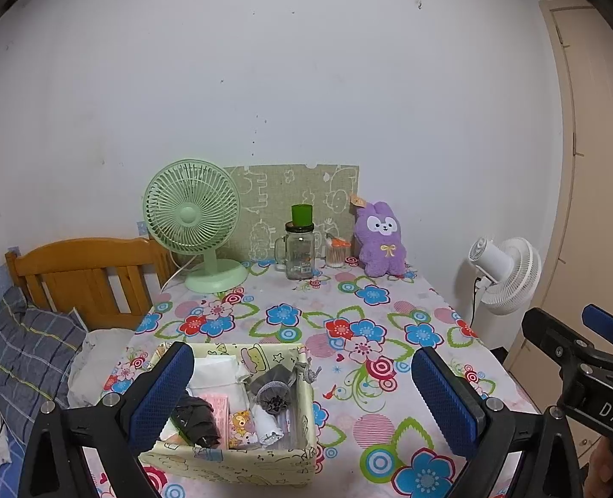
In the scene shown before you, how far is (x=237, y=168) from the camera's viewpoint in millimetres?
697

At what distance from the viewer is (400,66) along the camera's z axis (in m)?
0.626

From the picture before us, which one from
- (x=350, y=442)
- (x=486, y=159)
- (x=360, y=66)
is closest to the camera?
(x=350, y=442)

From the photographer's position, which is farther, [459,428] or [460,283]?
[460,283]

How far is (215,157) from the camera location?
2.217ft

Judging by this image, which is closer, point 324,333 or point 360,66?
point 324,333

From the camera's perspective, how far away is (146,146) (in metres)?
0.626

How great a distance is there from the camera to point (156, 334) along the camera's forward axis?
0.450 meters

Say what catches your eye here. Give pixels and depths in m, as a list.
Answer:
- grey drawstring pouch [273,387]: 0.268 m
- pink packet [220,404]: 0.262 m
- floral tablecloth [341,312]: 0.540 m
- green patterned board [290,193]: 0.743 m

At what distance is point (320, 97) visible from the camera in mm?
649

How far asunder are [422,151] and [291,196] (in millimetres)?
440

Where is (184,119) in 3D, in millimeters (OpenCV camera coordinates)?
(-340, -374, 620)

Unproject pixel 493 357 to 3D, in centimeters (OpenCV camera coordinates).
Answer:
(35.8, 19.7, 37.3)

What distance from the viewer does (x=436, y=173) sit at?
30.05 inches

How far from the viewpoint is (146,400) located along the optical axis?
63 millimetres

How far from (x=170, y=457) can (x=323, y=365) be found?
283 millimetres

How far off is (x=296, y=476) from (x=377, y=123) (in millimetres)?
811

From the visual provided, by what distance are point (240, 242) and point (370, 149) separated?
47.6cm
